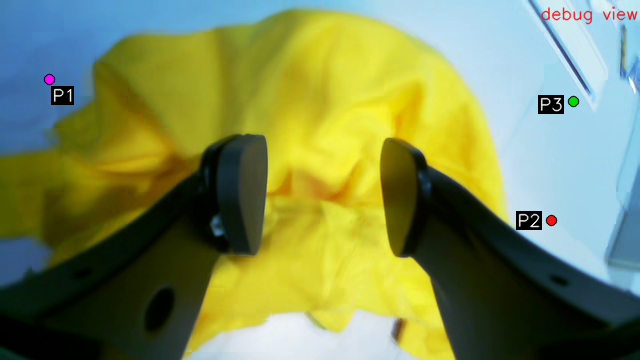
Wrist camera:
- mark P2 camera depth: 38.6 cm
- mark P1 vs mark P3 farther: Mark P3
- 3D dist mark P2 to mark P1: 57.0 cm
